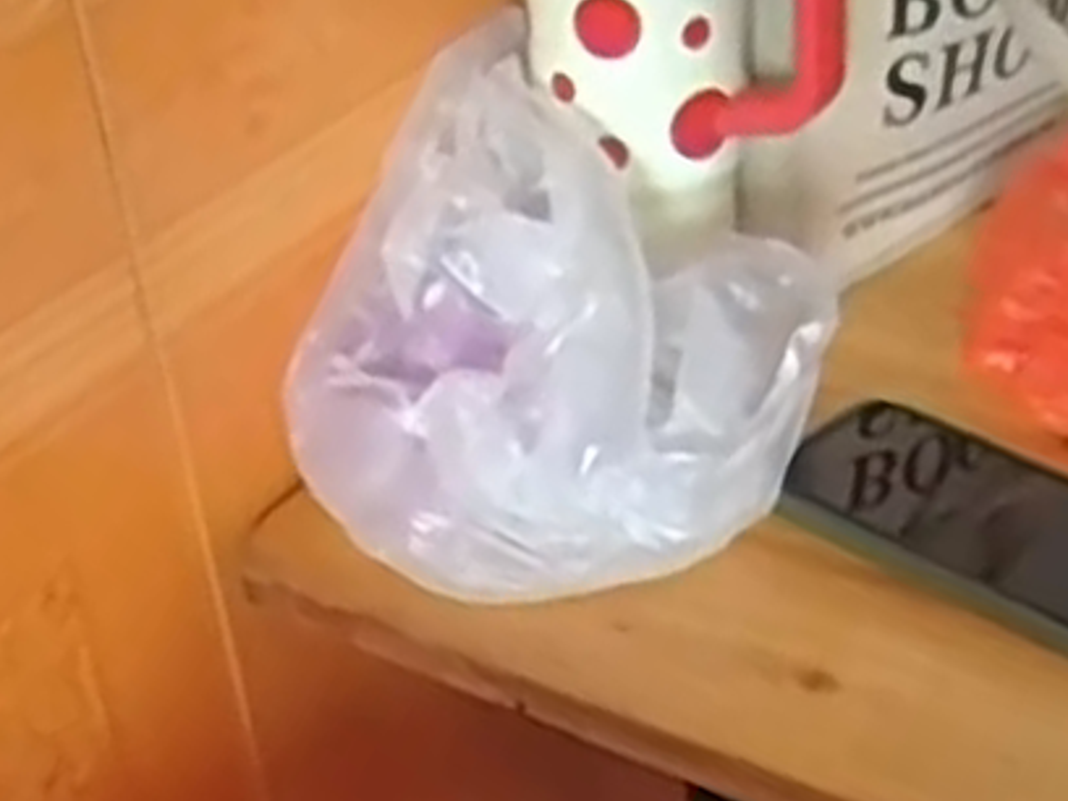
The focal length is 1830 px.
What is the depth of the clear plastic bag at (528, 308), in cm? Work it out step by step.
Edge pixels: (592, 129), (376, 561)
True size ≈ 17.2 cm
Size in pixels = sqrt((592 - 376)^2 + (561 - 129)^2) = 483 px
Distance from the camera = focal length * true size / size in pixels = 1830 * 17.2 / 483 = 65.2 cm
